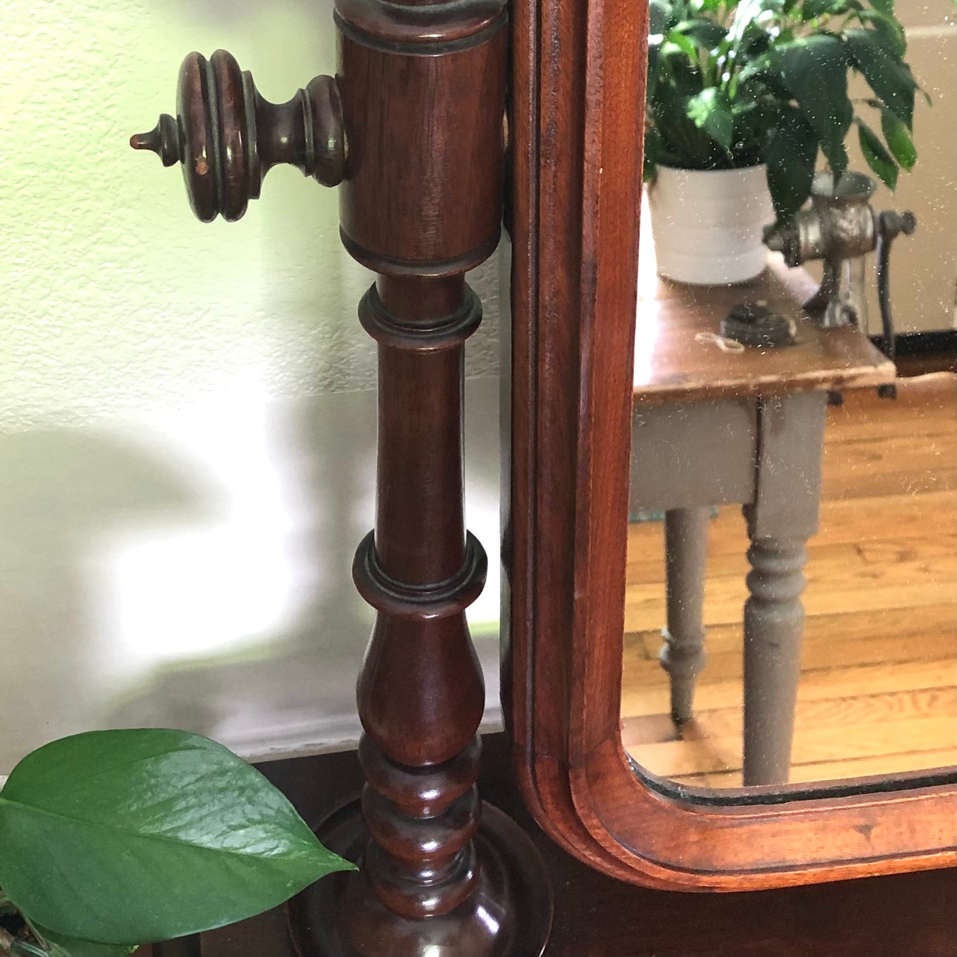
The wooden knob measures 5 centimetres across.
